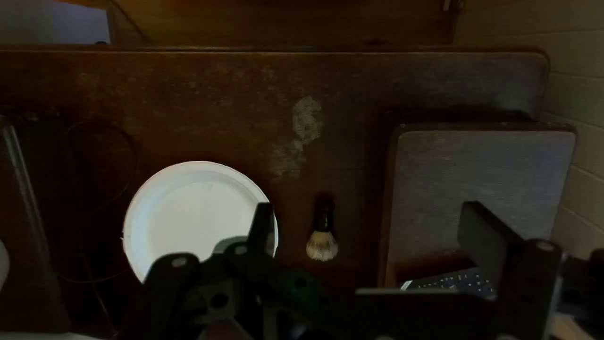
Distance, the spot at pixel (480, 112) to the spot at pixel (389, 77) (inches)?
6.2 in
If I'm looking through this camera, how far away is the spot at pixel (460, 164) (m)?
0.459 m
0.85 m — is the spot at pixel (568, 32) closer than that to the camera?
yes
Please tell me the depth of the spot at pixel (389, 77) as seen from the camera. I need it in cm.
54.5 cm
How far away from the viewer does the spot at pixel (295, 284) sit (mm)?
91 mm
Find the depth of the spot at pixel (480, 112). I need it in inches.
21.9 in
